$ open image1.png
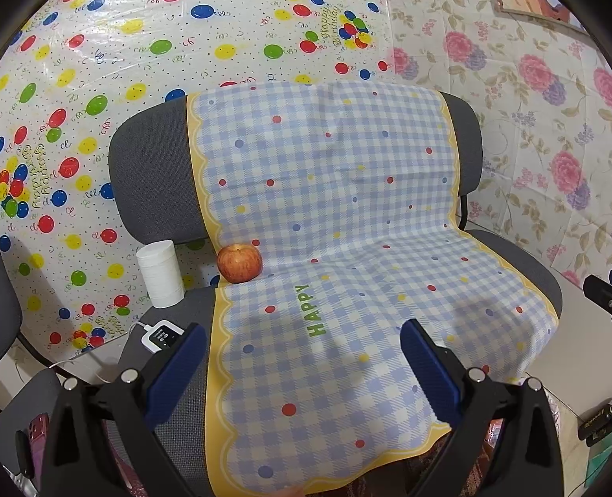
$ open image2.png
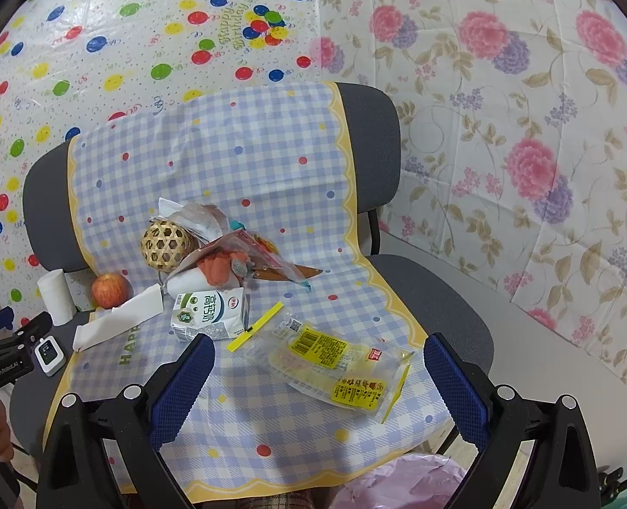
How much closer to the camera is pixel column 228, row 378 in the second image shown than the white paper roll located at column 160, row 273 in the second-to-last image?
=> 3.1 inches.
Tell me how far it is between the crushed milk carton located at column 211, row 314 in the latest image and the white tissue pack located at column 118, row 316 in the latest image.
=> Approx. 9.0 inches.
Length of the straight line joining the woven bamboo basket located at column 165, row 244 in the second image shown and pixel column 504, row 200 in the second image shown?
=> Approx. 22.6 inches.
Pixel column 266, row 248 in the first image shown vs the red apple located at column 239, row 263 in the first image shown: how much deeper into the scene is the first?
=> Approx. 2.7 inches.
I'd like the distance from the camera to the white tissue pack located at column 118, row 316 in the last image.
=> Approx. 14.9 inches.
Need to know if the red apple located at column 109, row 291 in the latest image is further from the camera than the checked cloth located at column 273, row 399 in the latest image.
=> Yes.
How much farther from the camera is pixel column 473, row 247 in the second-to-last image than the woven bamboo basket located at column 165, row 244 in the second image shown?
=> 5.6 inches.
